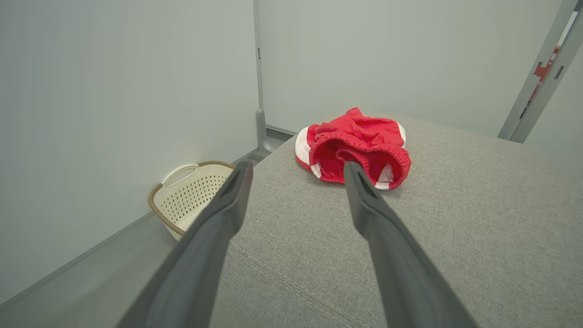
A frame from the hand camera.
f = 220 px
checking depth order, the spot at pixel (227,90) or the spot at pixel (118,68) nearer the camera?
The spot at pixel (118,68)

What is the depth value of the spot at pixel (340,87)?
88.3 centimeters

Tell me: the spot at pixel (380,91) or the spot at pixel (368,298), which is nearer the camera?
The spot at pixel (368,298)

